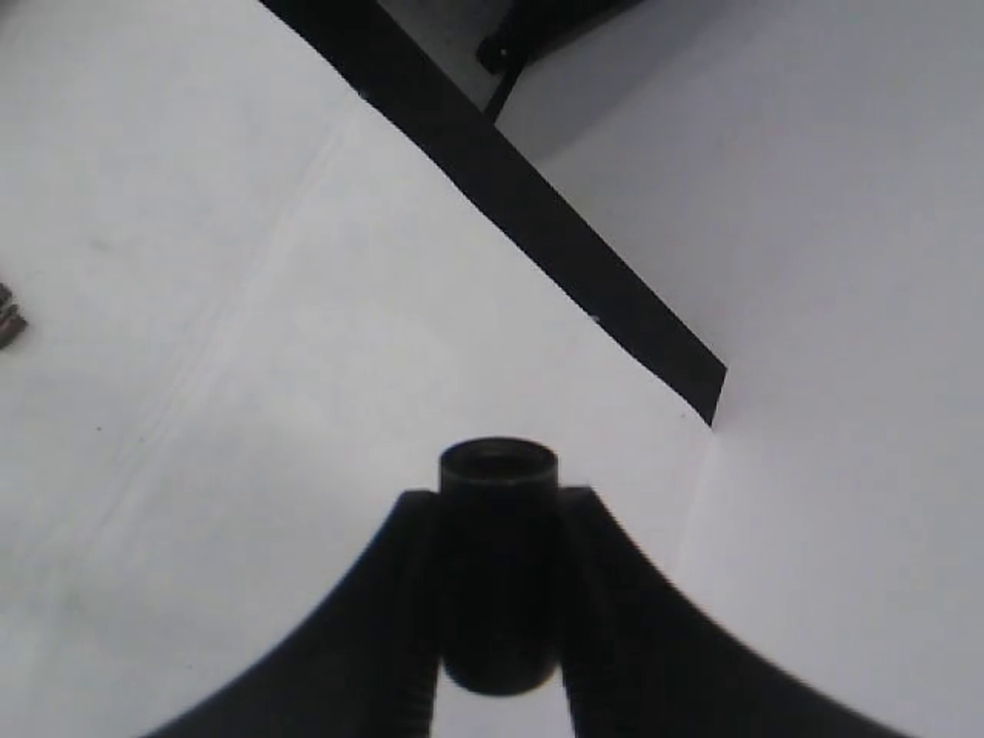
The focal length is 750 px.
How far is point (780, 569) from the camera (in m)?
0.520
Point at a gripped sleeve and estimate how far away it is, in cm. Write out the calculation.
Pixel: (495, 591)
Opposite edges: (500, 438), (500, 697)
Apparent size = 697 − 438 = 259 px
True size ≈ 3.8 cm
Depth = focal length × true size ÷ apparent size = 750 × 3.8 ÷ 259 = 11.0 cm
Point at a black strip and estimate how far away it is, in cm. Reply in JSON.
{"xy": [508, 202], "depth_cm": 50.6}
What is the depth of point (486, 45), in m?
1.455
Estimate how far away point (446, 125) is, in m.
0.479
